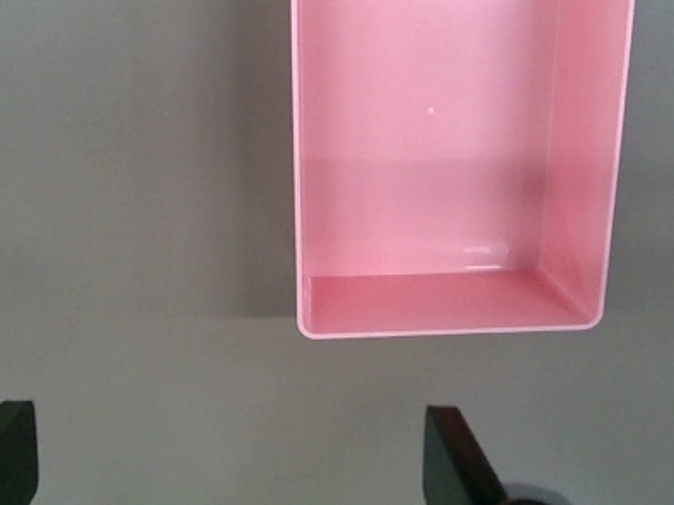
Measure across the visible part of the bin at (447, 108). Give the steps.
True size ~ 25.7 cm
Opposite edges: (294, 120), (623, 115)
Size in pixels = sqrt((623 - 294)**2 + (120 - 115)**2) = 329 px
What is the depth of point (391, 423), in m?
0.650
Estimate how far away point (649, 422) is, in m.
0.655
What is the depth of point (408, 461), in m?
0.661
